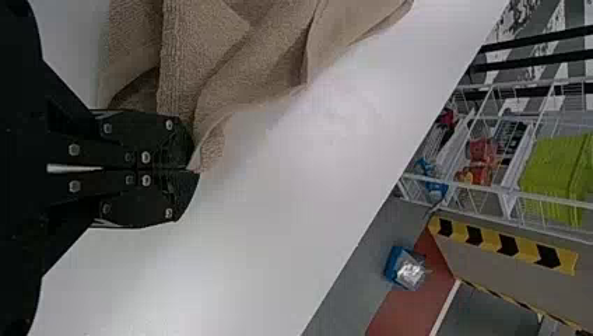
Prompt: Along the viewing direction, how far away is the spot at (276, 223)?
[1] 0.49 metres
[2] 0.33 metres
Response: 2

Prompt: Guess how far the spot at (347, 235) is from the lens.
[1] 0.20 metres
[2] 0.10 metres
[3] 0.41 metres
Response: 3

Prompt: distance from camera to the spot at (473, 219)?
[1] 1.96 metres
[2] 1.00 metres
Response: 1

Prompt: Let me know the depth of the spot at (392, 254).
[1] 1.91 metres
[2] 0.97 metres
Response: 1

